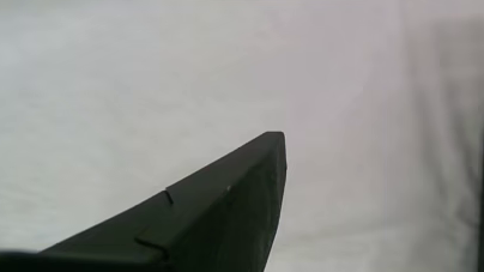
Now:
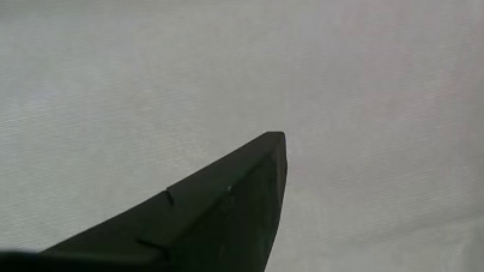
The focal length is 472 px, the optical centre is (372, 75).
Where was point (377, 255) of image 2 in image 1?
[278, 264]
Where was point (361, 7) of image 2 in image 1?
[274, 9]
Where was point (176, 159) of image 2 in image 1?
[65, 156]
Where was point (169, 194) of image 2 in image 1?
on the gripper
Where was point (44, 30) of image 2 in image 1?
out of view
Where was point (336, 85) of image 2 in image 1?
[243, 87]
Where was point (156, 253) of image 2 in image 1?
on the gripper
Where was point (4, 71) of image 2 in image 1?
out of view
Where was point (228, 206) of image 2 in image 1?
on the gripper
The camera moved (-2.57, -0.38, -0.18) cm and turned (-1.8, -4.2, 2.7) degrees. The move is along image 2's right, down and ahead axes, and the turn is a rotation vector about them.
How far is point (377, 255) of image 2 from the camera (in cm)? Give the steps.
In image 1: (278, 264)
Lens distortion: small
Without the rotation = (278, 264) rotated by (1.8, 4.2, -2.7) degrees = (323, 248)
Shift in x = 323 − 377 = -54 px
Pixels from centre = 323 − 372 = -49 px
Depth = (focal length × move right − pixels from centre × move ahead) / shift = (472 × (-2.57) − (-49) × (-0.18)) / (-54) = (-1213.04 − 8.82) / (-54) = -1221.86 / (-54) = 22.6 cm
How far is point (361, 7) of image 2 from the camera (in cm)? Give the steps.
In image 1: (274, 9)
Lens distortion: small
Without the rotation = (274, 9) rotated by (1.8, 4.2, -2.7) degrees = (306, -1)
Shift in x = 306 − 361 = -55 px
Pixels from centre = 306 − 372 = -66 px
Depth = (focal length × move right − pixels from centre × move ahead) / shift = (472 × (-2.57) − (-66) × (-0.18)) / (-55) = (-1213.04 − 11.88) / (-55) = -1224.92 / (-55) = 22.3 cm
